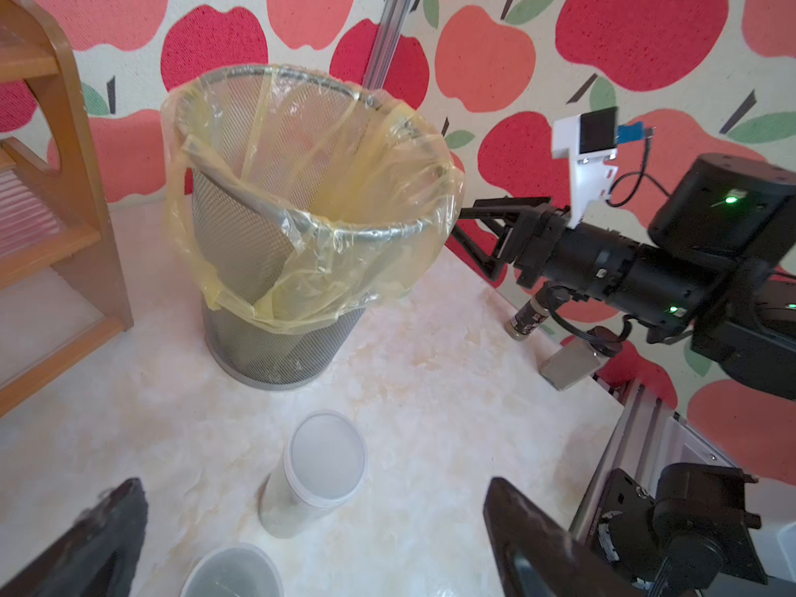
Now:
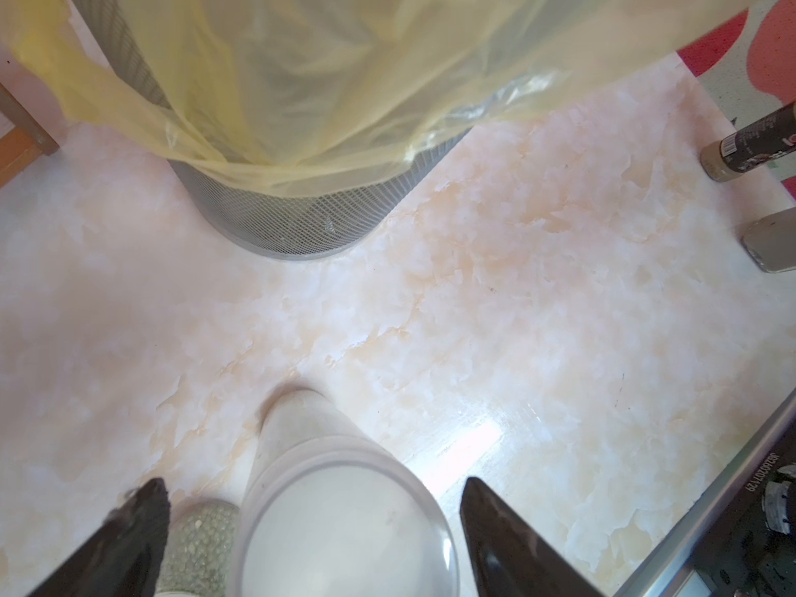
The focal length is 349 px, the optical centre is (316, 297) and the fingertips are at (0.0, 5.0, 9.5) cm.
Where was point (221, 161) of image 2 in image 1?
[273, 319]
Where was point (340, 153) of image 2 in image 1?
[315, 315]
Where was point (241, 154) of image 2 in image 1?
[280, 316]
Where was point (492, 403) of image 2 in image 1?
[413, 481]
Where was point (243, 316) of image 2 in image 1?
[244, 427]
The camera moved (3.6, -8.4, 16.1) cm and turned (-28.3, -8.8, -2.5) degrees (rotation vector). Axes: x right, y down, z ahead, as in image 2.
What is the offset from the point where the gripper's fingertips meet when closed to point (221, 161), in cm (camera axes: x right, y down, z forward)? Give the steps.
In image 1: (273, 319)
Lens distortion: small
Without the rotation = (273, 319) rotated by (28.3, 8.8, 2.5) degrees = (329, 136)
Shift in x = 329 - 221 = 108 px
Pixels from centre = 329 - 316 = 13 px
Depth = (focal length * move right - pixels from centre * move ahead) / shift = (349 * 3.6 - 13 * 16.1) / 108 = (1256.4 - 209.3) / 108 = 1047.1 / 108 = 9.7 cm
Right of the camera ~ -2.7 cm
Down from the camera ~ -3.6 cm
From the fingertips = (right, down, depth) - fingertips = (-2.7, -3.6, 9.7) - (0.0, 5.0, 9.5) = (-2.7, -8.6, 0.2) cm
If I closed now, would that point be between the fingertips? no
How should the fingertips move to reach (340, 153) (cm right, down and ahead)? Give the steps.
In image 1: (315, 315)
Lens distortion: small
Without the rotation = (315, 315) rotated by (28.3, 8.8, 2.5) degrees = (376, 132)
Shift in x = 376 - 340 = 36 px
Pixels from centre = 376 - 316 = 60 px
Depth = (focal length * move right - pixels from centre * move ahead) / shift = (349 * 3.6 - 60 * 16.1) / 36 = (1256.4 - 966) / 36 = 290.4 / 36 = 8.1 cm
Right of the camera ~ 0.6 cm
Down from the camera ~ -3.2 cm
From the fingertips = (right, down, depth) - fingertips = (0.6, -3.2, 8.1) - (0.0, 5.0, 9.5) = (0.6, -8.2, -1.4) cm
If I closed now, would that point be between the fingertips? no
